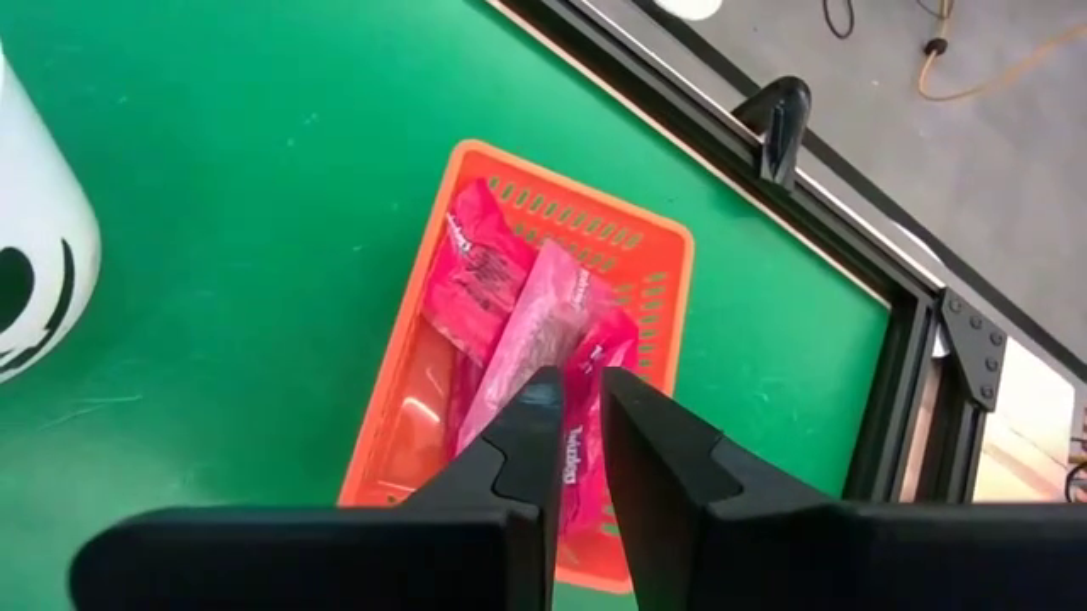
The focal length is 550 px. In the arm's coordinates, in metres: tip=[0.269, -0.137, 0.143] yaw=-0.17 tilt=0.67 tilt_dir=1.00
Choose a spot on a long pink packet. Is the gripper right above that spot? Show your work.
Long pink packet: pixel (535, 323)
Going straight down, the gripper lands at: (470, 420)
Offset right in the picture ≈ 0.028 m
Offset up in the picture ≈ 0.043 m
Picture right, in the arm's axes = (cos(yaw), sin(yaw)) = (cos(-0.17), sin(-0.17)) = (0.986, -0.169)
Picture up, in the arm's axes = (-sin(yaw), cos(yaw)) = (0.169, 0.986)
Move = offset right · picture right + offset up · picture up = 0.028 · (0.986, -0.169) + 0.043 · (0.169, 0.986) = (0.035, 0.038) m
New position = tip + move = (0.269, -0.137) + (0.035, 0.038) = (0.304, -0.099) m
Distance to move = √(0.035² + 0.038²) = 0.052 m
Lined up (within 0.02 m)? 0.052 ≥ 0.02, so no
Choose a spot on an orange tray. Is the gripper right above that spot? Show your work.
Orange tray: pixel (654, 229)
Going straight down, the gripper lands at: (470, 420)
Offset right in the picture ≈ 0.077 m
Offset up in the picture ≈ 0.085 m
Picture right, in the arm's axes = (cos(yaw), sin(yaw)) = (cos(-0.17), sin(-0.17)) = (0.986, -0.169)
Picture up, in the arm's axes = (-sin(yaw), cos(yaw)) = (0.169, 0.986)
Move = offset right · picture right + offset up · picture up = 0.077 · (0.986, -0.169) + 0.085 · (0.169, 0.986) = (0.090, 0.071) m
New position = tip + move = (0.269, -0.137) + (0.090, 0.071) = (0.359, -0.066) m
Distance to move = √(0.090² + 0.071²) = 0.115 m
Lined up (within 0.02 m)? 0.115 ≥ 0.02, so no
